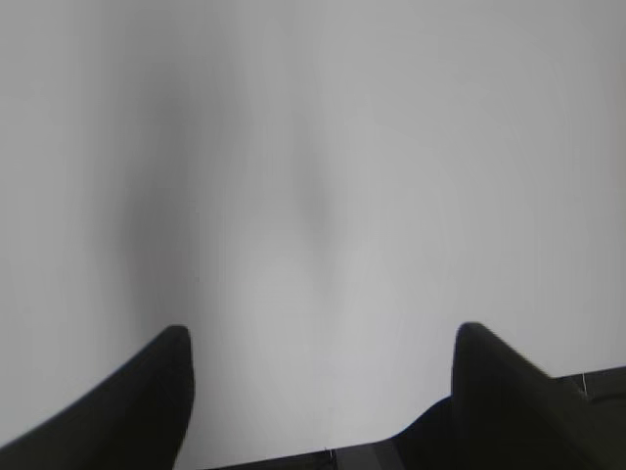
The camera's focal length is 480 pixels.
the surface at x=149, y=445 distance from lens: 93 mm
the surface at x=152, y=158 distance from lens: 322 mm
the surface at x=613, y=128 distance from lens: 333 mm
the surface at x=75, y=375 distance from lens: 325 mm
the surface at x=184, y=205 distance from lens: 324 mm
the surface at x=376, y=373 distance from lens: 331 mm
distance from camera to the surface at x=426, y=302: 332 mm
